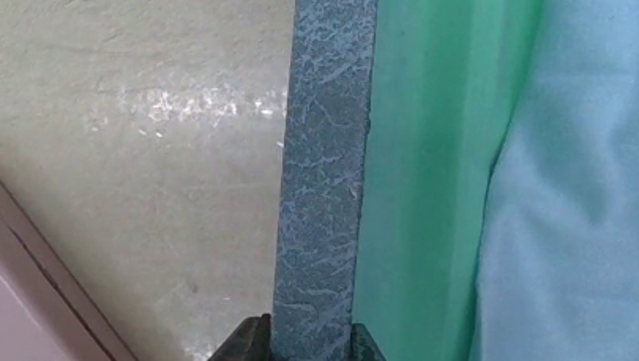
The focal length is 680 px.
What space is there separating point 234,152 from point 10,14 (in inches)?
3.39

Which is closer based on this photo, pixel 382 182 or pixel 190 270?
pixel 382 182

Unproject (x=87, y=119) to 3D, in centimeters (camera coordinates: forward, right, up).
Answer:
(22.1, -7.4, 1.9)

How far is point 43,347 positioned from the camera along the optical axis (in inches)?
7.63

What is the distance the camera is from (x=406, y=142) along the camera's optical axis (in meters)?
0.149

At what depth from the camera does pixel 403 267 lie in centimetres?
15.1

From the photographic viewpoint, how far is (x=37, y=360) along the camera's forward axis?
7.64 inches

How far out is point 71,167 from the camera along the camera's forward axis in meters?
0.223

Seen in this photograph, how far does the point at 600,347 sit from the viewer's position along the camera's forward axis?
0.150 m

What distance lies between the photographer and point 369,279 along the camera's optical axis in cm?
12.5

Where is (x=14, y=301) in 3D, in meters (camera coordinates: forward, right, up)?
(0.195, -0.087, -0.035)

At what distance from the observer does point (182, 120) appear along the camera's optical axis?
216 mm

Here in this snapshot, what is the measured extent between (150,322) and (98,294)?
0.78 inches

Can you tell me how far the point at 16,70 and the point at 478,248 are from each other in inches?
6.27

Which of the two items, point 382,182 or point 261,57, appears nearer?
point 382,182

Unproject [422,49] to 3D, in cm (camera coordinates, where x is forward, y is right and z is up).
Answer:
(15.0, 2.3, 2.8)

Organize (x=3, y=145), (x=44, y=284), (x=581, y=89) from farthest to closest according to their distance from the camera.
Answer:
(x=3, y=145) > (x=44, y=284) > (x=581, y=89)

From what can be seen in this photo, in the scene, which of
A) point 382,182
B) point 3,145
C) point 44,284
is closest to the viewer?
point 382,182

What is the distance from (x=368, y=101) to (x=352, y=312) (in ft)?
0.117

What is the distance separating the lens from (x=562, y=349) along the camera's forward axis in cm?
15.2

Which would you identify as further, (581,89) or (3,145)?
(3,145)

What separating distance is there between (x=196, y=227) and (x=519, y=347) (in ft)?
0.356

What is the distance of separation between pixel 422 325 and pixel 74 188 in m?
0.127
